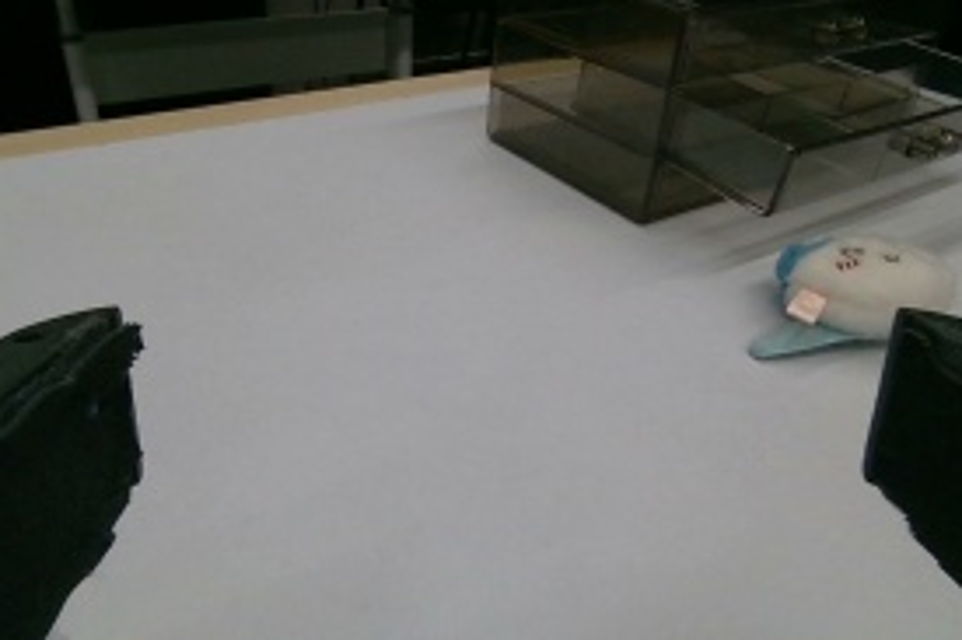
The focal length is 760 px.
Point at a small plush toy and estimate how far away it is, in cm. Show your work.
Pixel: (855, 278)
Opposite edges: (780, 301), (950, 273)
Apparent size = √((950 - 780)² + (301 - 273)²) = 172 px
Physical size ≈ 6.5 cm
Depth = focal length × physical size / apparent size = 760 × 6.5 / 172 = 28.7 cm
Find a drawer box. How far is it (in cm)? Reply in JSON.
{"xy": [764, 96], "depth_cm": 38.1}
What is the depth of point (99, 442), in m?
0.08
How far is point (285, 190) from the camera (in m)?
0.40
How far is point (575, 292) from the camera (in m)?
0.33
